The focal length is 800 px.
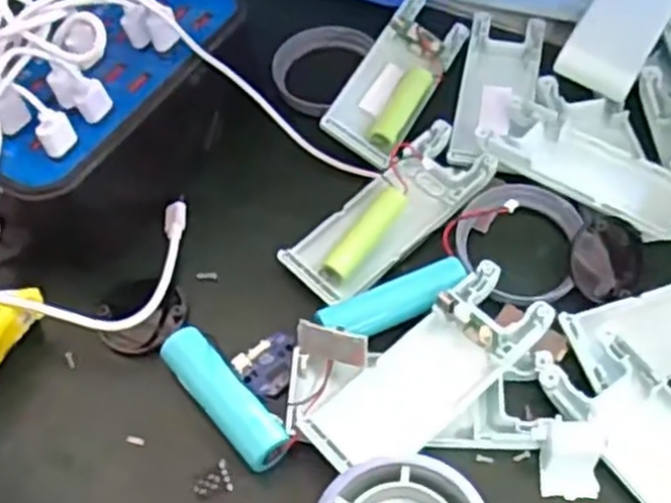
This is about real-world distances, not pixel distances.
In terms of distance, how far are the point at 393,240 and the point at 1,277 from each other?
179 millimetres

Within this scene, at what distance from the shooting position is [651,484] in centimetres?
29.3

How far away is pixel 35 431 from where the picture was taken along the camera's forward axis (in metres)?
0.334

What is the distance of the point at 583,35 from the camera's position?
1.306ft

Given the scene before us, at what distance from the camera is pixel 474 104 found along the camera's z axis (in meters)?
0.407

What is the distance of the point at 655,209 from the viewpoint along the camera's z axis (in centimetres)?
34.5

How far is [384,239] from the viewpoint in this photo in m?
0.365

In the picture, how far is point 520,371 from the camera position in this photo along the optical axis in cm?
31.7

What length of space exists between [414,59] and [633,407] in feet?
0.693

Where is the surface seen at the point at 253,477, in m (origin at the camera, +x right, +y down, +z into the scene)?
(-0.032, 0.089, 0.314)

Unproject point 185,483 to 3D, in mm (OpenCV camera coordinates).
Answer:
(-59, 91, 315)

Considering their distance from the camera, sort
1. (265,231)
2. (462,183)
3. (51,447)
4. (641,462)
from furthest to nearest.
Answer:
(265,231) > (462,183) > (51,447) > (641,462)

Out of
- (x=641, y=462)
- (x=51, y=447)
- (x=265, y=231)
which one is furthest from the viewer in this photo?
(x=265, y=231)

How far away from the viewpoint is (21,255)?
36.7 cm

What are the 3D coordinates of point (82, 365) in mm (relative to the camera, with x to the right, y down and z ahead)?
(-108, 49, 348)

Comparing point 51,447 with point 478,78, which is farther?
point 478,78

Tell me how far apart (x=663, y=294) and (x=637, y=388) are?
5.2cm

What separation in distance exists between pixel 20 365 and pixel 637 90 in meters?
0.315

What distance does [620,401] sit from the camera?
30.6 cm

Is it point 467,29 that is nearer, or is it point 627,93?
point 627,93

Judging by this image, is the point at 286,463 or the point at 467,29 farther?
the point at 467,29

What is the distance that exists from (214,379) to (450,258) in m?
0.112

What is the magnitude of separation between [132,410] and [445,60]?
23.7 cm
